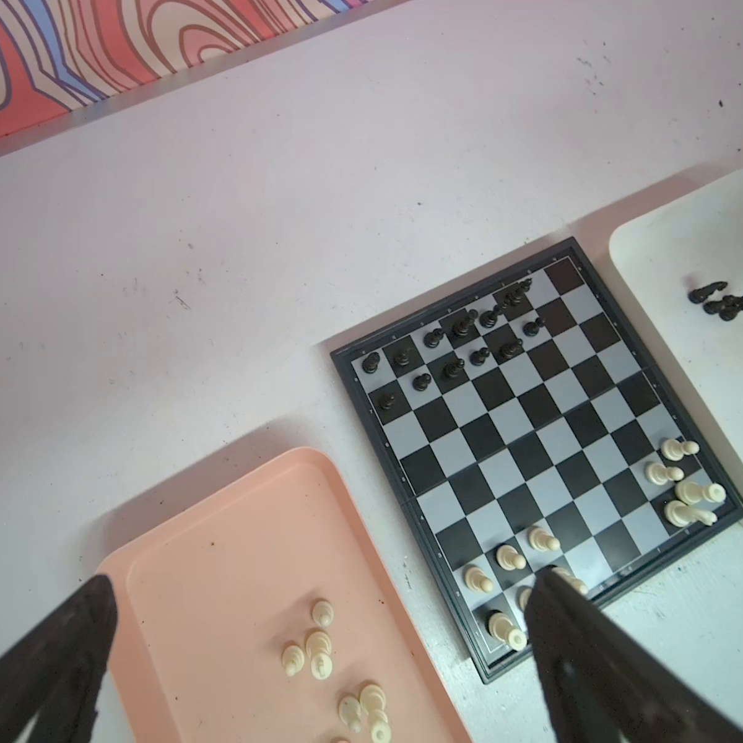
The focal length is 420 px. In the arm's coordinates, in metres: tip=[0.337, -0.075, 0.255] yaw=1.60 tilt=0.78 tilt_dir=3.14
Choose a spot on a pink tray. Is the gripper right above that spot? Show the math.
Pink tray: pixel (222, 579)
Going straight down, the gripper lands at: (304, 538)
Error right in the picture ≈ -0.063 m
Error up in the picture ≈ -0.026 m
Picture right, in the arm's axes = (cos(yaw), sin(yaw)) = (cos(1.60), sin(1.60)) = (-0.029, 1.000)
Picture up, in the arm's axes = (-sin(yaw), cos(yaw)) = (-1.000, -0.029)
Move = error right * picture right + error up * picture up = -0.063 * (-0.029, 1.000) + (-0.026) * (-1.000, -0.029) = (0.028, -0.062) m
New position = tip + move = (0.337, -0.075) + (0.028, -0.062) = (0.365, -0.137) m
Length of the move = sqrt(0.028^2 + (-0.062)^2) = 0.068 m
Lined up (within 0.02 m)? 0.068 >= 0.02, so no
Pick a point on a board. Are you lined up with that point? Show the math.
Board: pixel (523, 442)
Going straight down, the gripper lands at: (304, 538)
Error right in the picture ≈ 0.175 m
Error up in the picture ≈ 0.066 m
Picture right, in the arm's axes = (cos(yaw), sin(yaw)) = (cos(1.60), sin(1.60)) = (-0.029, 1.000)
Picture up, in the arm's axes = (-sin(yaw), cos(yaw)) = (-1.000, -0.029)
Move = error right * picture right + error up * picture up = 0.175 * (-0.029, 1.000) + 0.066 * (-1.000, -0.029) = (-0.071, 0.173) m
New position = tip + move = (0.337, -0.075) + (-0.071, 0.173) = (0.266, 0.098) m
Length of the move = sqrt((-0.071)^2 + 0.173^2) = 0.187 m
Lined up (within 0.02 m)? 0.187 >= 0.02, so no
